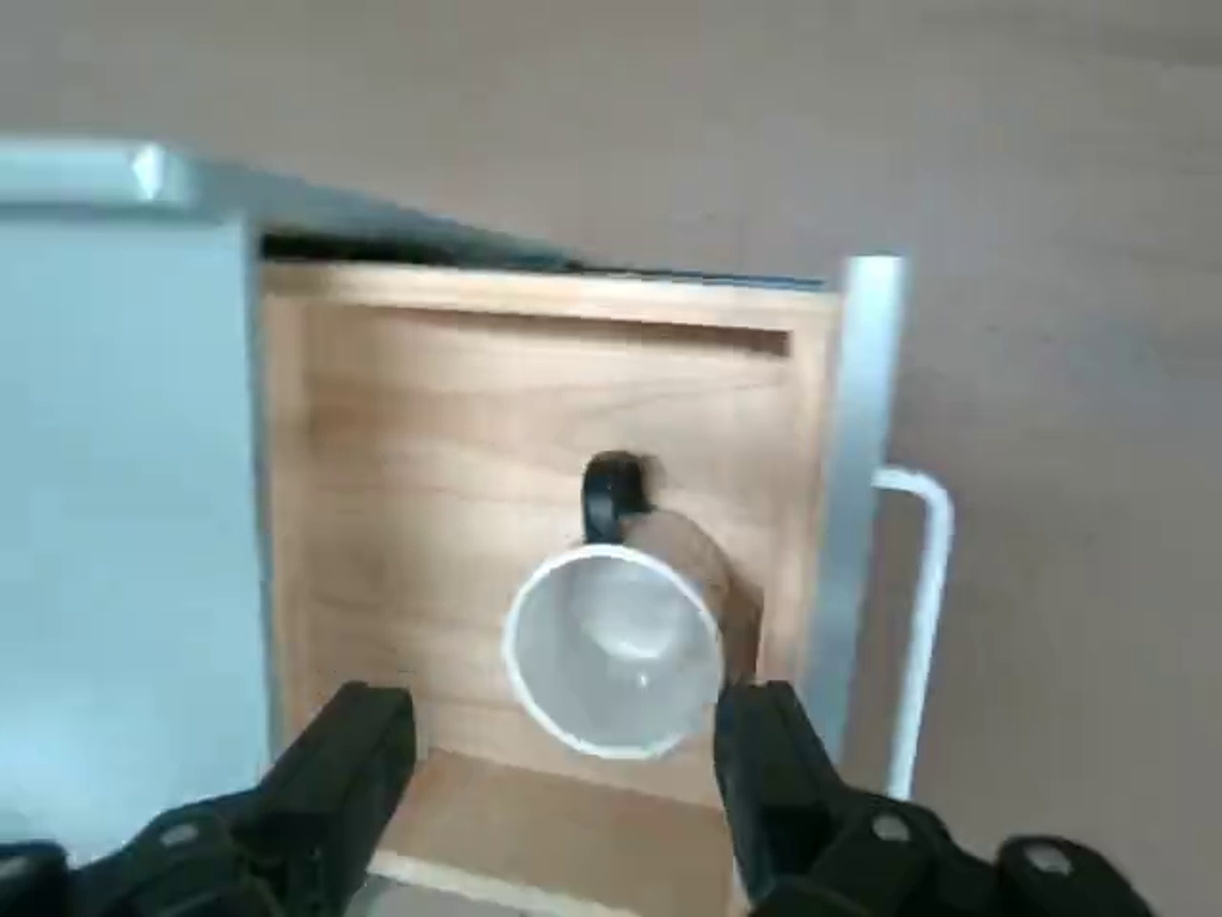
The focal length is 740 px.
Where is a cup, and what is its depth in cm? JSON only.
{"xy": [613, 648], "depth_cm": 38.2}
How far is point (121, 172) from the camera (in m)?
0.215
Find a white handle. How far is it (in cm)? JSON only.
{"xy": [913, 660], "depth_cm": 29.0}
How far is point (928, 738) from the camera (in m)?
0.551
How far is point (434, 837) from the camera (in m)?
0.367
